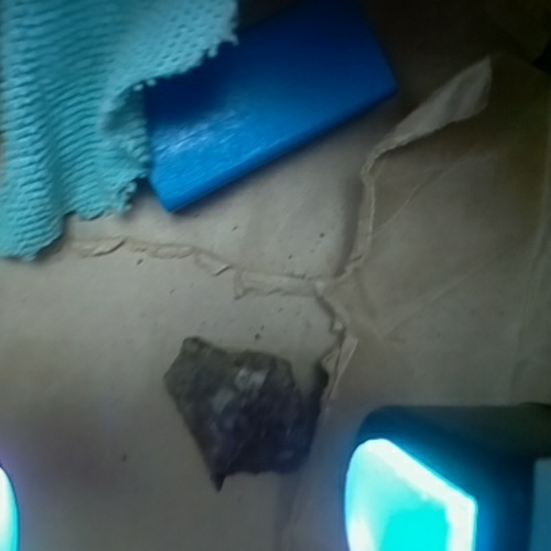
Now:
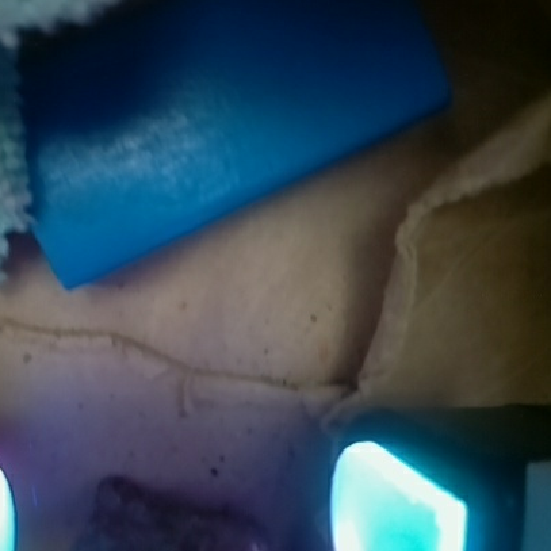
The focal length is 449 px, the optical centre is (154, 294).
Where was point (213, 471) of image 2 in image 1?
[256, 336]
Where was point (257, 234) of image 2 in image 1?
[282, 181]
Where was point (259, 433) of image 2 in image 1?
[286, 310]
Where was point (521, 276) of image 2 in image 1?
[468, 202]
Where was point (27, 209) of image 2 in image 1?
[147, 165]
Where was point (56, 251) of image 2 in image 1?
[162, 188]
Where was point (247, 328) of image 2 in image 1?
[277, 241]
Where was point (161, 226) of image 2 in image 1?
[220, 173]
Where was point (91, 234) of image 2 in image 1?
[181, 178]
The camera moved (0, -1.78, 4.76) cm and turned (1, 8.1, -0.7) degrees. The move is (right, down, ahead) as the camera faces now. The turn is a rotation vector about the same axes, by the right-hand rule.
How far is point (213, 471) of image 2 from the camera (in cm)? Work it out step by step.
In image 1: (256, 336)
Lens distortion: small
Corrected for the turn = (256, 336) rotated by (-1, -8.1, 0.7) degrees = (190, 344)
Disparity in y = 344 − 471 = -127 px
Pixels from centre = 344 − 294 = 50 px
Depth = (focal length × move down − pixels from centre × move ahead) ÷ disparity = (449 × (-1.78) − 50 × 4.76) ÷ (-127) = (-799.22 − 238) ÷ (-127) = -1037.22 ÷ (-127) = 8.2 cm
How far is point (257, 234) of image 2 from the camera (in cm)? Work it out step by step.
In image 1: (282, 181)
Lens distortion: small
Corrected for the turn = (282, 181) rotated by (-1, -8.1, 0.7) degrees = (216, 194)
Disparity in x = 216 − 257 = -41 px
Pixels from centre = 216 − 154 = 62 px
Depth = (focal length × move right − pixels from centre × move ahead) ÷ disparity = (449 × 0 − 62 × 4.76) ÷ (-41) = (0 − 295.12) ÷ (-41) = -295.12 ÷ (-41) = 7.2 cm
